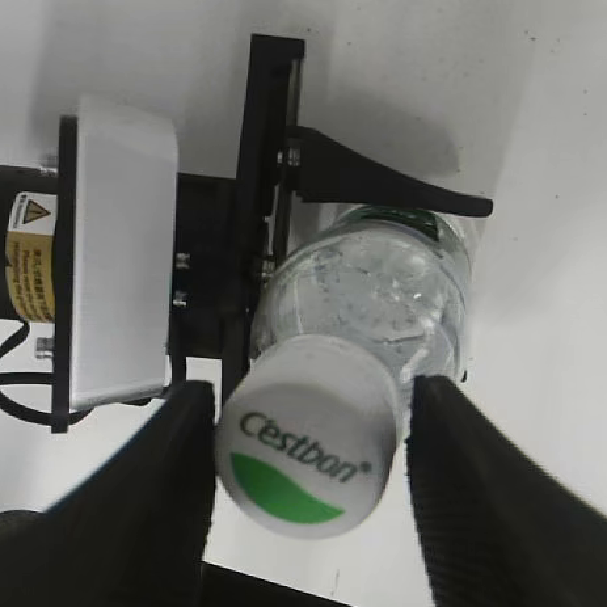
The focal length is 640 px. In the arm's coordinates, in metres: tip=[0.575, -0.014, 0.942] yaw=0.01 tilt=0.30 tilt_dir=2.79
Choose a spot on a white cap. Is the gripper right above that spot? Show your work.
White cap: pixel (308, 433)
Spot straight below the gripper: (315, 425)
Error right in the picture ≈ 0.003 m
Error up in the picture ≈ 0.008 m
Picture right, in the arm's axes = (cos(yaw), sin(yaw)) = (cos(0.01), sin(0.01)) = (1.000, 0.010)
Picture up, in the arm's axes = (-sin(yaw), cos(yaw)) = (-0.010, 1.000)
Move = error right × picture right + error up × picture up = 0.003 × (1.000, 0.010) + 0.008 × (-0.010, 1.000) = (0.003, 0.008) m
Goal = tip + move = (0.575, -0.014) + (0.003, 0.008) = (0.578, -0.006) m
Distance to move = √(0.003² + 0.008²) = 0.009 m
Lined up (within 0.02 m)? 0.009 < 0.02, so yes
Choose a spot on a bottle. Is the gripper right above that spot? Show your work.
Bottle: pixel (361, 315)
Spot straight below the gripper: (315, 425)
Error right in the picture ≈ 0.002 m
Error up in the picture ≈ 0.011 m
Picture right, in the arm's axes = (cos(yaw), sin(yaw)) = (cos(0.01), sin(0.01)) = (1.000, 0.010)
Picture up, in the arm's axes = (-sin(yaw), cos(yaw)) = (-0.010, 1.000)
Move = error right × picture right + error up × picture up = 0.002 × (1.000, 0.010) + 0.011 × (-0.010, 1.000) = (0.002, 0.011) m
Goal = tip + move = (0.575, -0.014) + (0.002, 0.011) = (0.577, -0.003) m
Distance to move = √(0.002² + 0.011²) = 0.011 m
Lined up (within 0.02 m)? 0.011 < 0.02, so yes
